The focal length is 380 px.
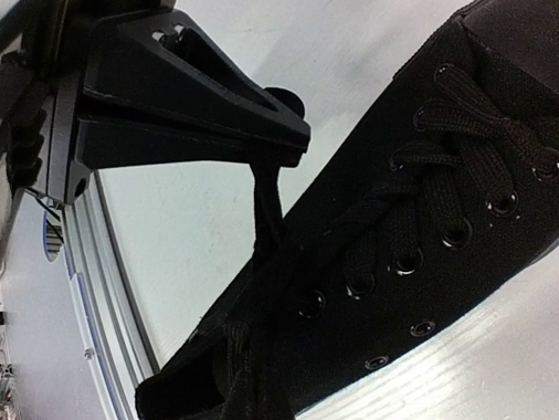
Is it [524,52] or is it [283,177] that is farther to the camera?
[283,177]

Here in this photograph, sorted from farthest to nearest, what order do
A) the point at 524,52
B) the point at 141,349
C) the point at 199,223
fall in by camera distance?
the point at 141,349, the point at 199,223, the point at 524,52

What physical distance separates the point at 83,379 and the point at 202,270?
0.723 ft

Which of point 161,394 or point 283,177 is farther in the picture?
point 283,177

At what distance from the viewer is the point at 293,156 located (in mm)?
134

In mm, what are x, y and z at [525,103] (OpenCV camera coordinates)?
(72, -30, 92)

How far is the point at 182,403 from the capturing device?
142 mm

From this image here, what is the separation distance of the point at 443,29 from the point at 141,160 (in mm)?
118

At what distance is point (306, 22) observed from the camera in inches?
8.09

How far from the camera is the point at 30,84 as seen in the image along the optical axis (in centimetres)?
6.8

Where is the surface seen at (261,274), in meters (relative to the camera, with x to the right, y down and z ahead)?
(-0.006, 0.021, 0.124)

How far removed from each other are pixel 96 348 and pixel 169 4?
0.29 metres

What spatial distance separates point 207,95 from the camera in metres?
0.11

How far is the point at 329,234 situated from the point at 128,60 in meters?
0.08

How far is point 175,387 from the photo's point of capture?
0.14 metres

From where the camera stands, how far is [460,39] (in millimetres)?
111

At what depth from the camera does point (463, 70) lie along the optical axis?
0.355 feet

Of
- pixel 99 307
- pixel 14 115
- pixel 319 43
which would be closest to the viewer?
pixel 14 115

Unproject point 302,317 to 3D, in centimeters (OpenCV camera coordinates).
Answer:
(0.7, 3.5, 12.0)

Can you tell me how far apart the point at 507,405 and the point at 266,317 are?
10.3cm

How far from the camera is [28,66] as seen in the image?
9.5 cm

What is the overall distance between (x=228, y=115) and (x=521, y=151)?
3.47 inches

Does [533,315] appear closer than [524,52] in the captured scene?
No
